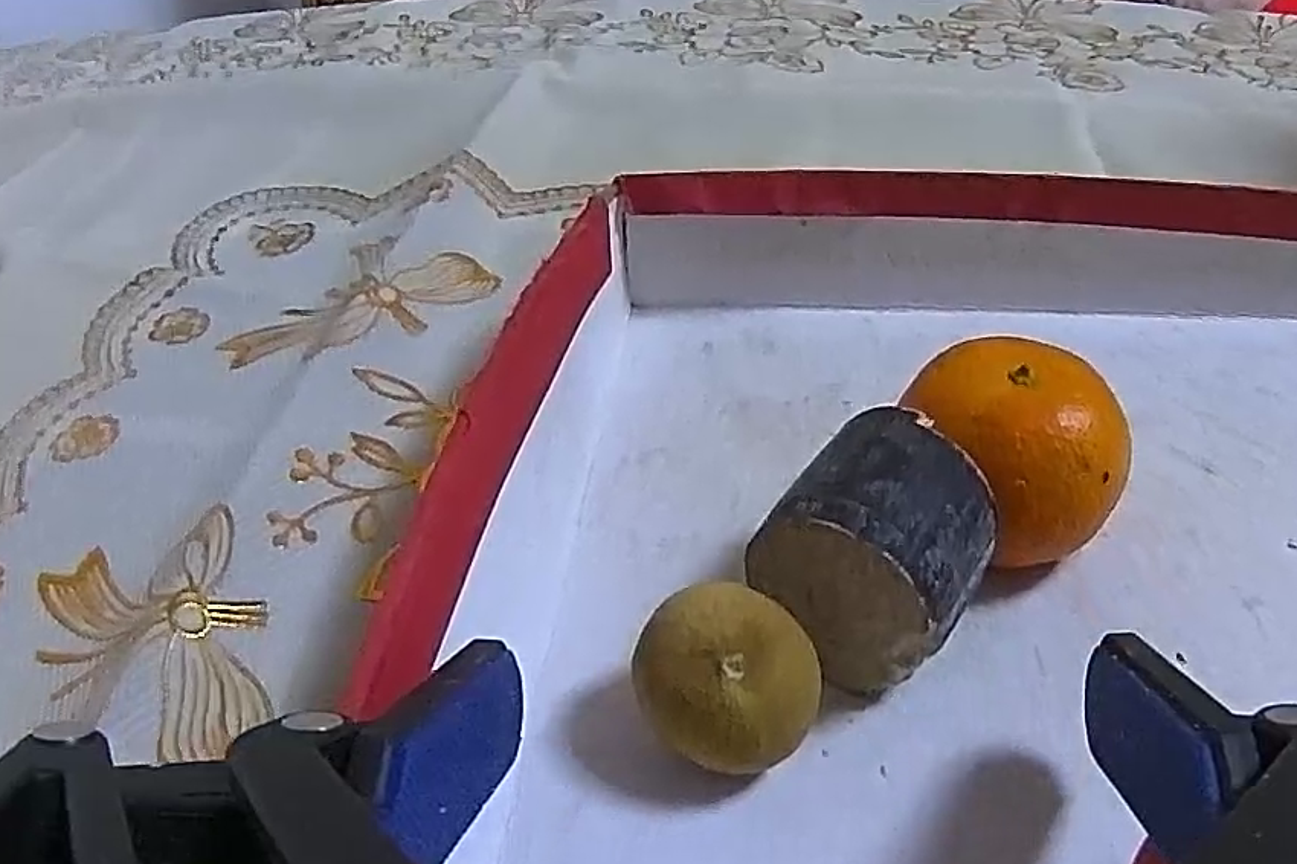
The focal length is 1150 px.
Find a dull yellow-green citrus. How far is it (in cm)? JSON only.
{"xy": [727, 677], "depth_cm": 15.4}
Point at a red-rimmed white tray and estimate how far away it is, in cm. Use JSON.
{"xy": [1123, 206], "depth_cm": 26.4}
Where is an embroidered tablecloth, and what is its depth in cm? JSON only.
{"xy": [55, 364], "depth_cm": 25.6}
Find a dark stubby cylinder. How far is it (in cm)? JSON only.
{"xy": [875, 570], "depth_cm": 16.2}
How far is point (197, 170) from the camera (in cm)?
36.1
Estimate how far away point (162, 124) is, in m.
0.40
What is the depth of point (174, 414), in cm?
24.1
